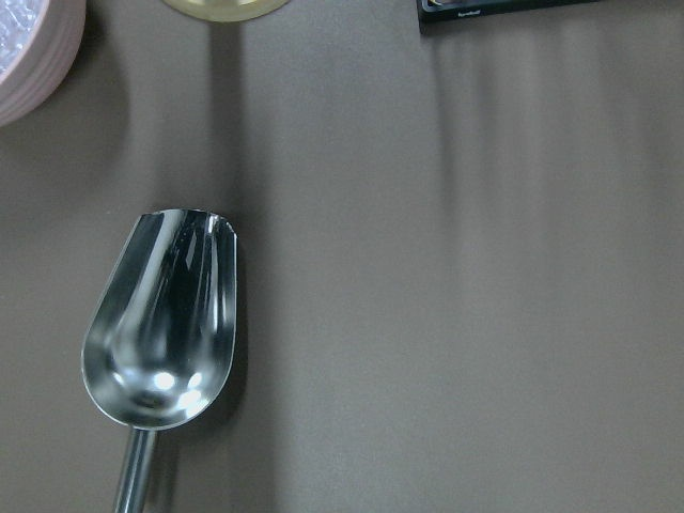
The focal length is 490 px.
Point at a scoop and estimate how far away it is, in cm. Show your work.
Location: (160, 337)
Edges: (88, 331), (221, 386)
Size in pixels = sqrt((221 - 88)^2 + (386 - 331)^2) = 144 px
Real size: about 9.6 cm
Depth = focal length * real size / size in pixels = 490 * 9.6 / 144 = 32.7 cm
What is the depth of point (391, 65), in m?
0.361
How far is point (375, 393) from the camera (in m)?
0.359
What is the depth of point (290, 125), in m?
0.361
